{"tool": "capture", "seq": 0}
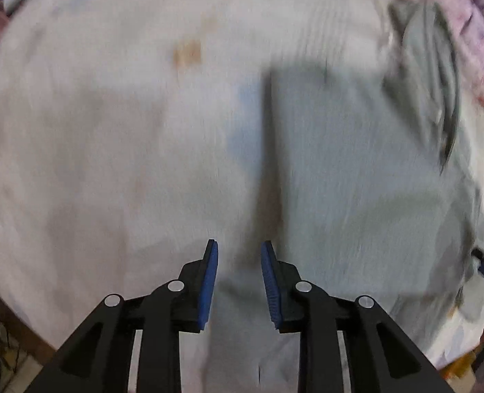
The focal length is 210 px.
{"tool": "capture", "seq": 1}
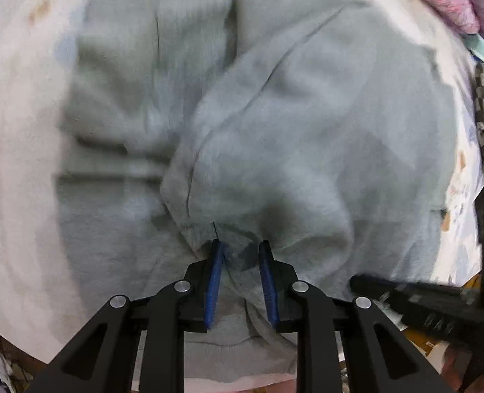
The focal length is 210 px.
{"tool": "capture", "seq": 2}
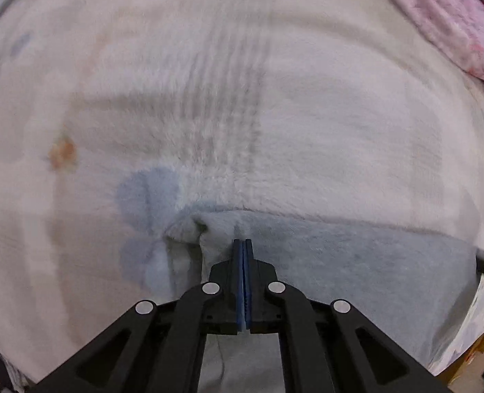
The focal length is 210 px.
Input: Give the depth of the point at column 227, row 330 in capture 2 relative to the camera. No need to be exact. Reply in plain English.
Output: Roughly 64 millimeters from the viewpoint.
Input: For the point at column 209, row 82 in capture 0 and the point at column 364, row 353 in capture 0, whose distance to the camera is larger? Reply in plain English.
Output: That would be the point at column 209, row 82 in capture 0.
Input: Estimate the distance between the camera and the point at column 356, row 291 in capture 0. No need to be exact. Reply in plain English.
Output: 150 millimeters.
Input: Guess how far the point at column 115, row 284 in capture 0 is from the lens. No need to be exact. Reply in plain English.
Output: About 148 millimeters from the camera.
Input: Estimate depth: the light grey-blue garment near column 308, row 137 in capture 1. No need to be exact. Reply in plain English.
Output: It's roughly 134 millimeters from the lens.
